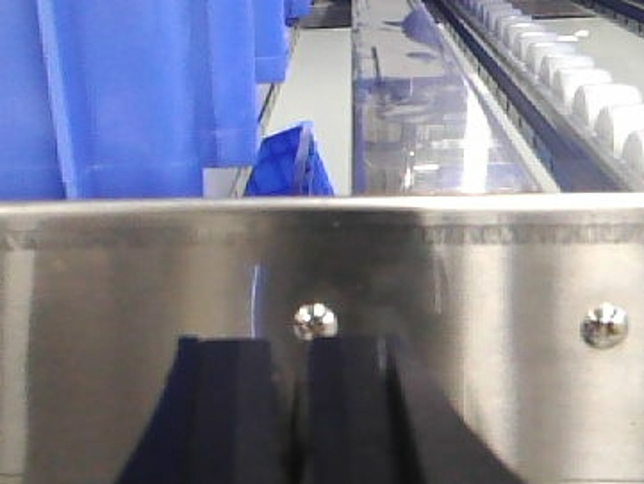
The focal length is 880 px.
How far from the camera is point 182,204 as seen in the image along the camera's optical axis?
181 millimetres

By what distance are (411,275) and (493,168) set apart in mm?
64

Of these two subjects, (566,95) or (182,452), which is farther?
(566,95)

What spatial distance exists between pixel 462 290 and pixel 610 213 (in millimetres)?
34

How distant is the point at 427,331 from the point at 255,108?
0.07m

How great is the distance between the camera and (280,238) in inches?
7.26

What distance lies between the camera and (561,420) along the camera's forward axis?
204 millimetres

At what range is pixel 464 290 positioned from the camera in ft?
0.63

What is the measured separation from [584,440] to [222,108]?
11.2 centimetres

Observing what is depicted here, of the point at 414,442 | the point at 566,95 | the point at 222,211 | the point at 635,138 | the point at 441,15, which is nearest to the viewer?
the point at 414,442

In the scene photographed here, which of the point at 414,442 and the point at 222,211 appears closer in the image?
the point at 414,442

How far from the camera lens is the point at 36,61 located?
0.19m

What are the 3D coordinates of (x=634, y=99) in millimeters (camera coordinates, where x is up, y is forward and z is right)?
(59, 367, 128)

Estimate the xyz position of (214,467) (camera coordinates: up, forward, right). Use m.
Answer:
(-0.021, 0.086, -0.010)

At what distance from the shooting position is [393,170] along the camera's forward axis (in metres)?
0.23

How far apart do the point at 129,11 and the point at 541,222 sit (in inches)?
3.82

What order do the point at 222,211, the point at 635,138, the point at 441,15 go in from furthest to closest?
the point at 441,15, the point at 635,138, the point at 222,211

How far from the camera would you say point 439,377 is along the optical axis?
0.20m

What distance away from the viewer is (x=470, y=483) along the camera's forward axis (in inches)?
3.23

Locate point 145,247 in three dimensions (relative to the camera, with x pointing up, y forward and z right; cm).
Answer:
(-0.1, 18.5, -3.7)

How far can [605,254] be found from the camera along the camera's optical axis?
182 millimetres

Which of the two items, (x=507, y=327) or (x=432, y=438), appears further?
(x=507, y=327)

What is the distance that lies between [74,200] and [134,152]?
0.02 metres
